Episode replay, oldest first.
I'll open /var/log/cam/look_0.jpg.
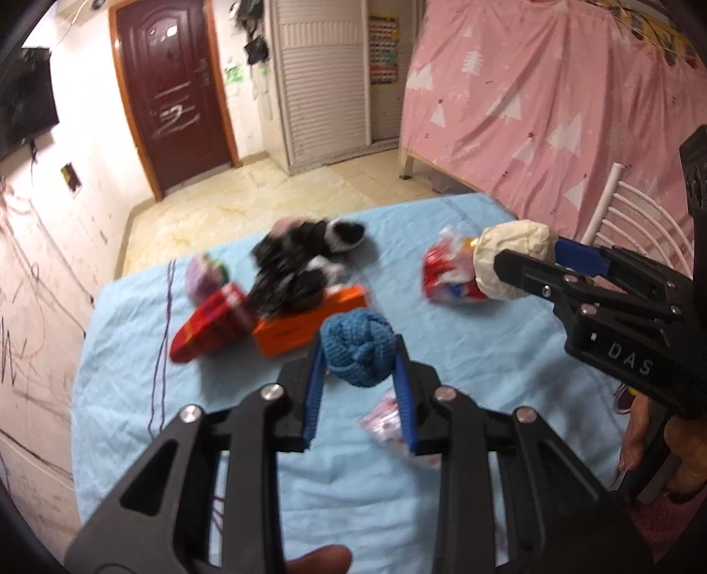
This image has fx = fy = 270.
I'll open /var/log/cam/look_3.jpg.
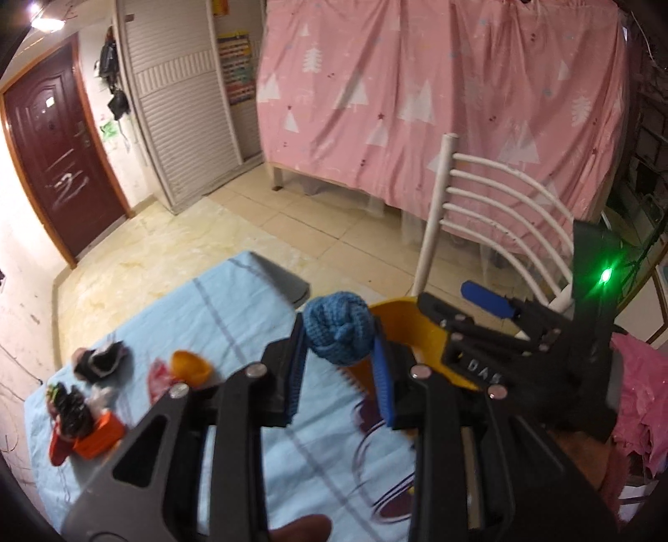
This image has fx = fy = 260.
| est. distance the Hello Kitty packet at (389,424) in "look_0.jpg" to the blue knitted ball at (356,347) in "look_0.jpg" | 7.4 centimetres |
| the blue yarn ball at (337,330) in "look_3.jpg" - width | 2.8 centimetres |
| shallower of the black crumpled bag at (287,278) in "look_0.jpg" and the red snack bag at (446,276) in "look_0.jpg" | The black crumpled bag |
